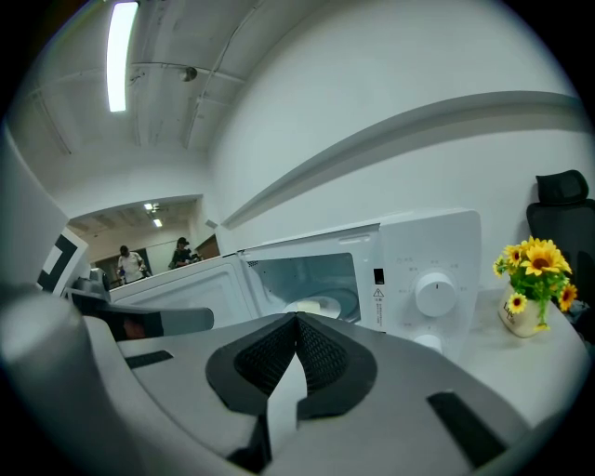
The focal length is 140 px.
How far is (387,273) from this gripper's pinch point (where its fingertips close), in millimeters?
104

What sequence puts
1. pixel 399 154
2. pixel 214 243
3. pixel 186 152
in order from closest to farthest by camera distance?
1. pixel 399 154
2. pixel 186 152
3. pixel 214 243

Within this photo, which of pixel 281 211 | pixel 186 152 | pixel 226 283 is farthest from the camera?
pixel 186 152

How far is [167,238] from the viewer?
398.4 centimetres

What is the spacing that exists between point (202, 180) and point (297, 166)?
2.231 meters

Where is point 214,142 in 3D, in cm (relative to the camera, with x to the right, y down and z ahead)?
(-142.8, -168.5, 190.9)

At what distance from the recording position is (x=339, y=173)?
3.001ft

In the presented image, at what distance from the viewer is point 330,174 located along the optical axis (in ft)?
3.163

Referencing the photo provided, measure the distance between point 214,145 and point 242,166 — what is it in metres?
1.193

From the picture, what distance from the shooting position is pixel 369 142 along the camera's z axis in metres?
0.720

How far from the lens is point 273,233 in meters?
1.559

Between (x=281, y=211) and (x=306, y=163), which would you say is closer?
(x=306, y=163)

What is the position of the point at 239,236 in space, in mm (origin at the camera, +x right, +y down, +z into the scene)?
(-939, -70, 2163)

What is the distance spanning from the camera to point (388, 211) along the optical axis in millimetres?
769

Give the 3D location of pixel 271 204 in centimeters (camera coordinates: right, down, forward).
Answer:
(-29.1, -40.2, 148.7)

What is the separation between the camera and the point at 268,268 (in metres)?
0.432

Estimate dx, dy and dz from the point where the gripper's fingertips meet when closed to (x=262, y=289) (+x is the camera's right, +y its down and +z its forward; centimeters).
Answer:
(-9.5, 8.8, 28.2)

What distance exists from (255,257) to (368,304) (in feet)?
0.843

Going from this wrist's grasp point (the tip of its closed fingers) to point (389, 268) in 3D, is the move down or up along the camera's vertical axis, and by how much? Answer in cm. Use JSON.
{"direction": "up", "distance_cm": 2.5}

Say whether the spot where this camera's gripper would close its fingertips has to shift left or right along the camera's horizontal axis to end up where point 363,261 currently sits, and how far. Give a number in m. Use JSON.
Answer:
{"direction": "right", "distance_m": 0.094}

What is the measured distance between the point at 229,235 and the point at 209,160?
4.886 feet

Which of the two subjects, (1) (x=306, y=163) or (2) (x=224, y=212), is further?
(2) (x=224, y=212)

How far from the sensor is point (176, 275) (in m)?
0.246

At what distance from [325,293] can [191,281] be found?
15.23 inches

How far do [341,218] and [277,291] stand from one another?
29.21 inches

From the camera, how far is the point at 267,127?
3.528 feet

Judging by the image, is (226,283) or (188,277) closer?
(188,277)
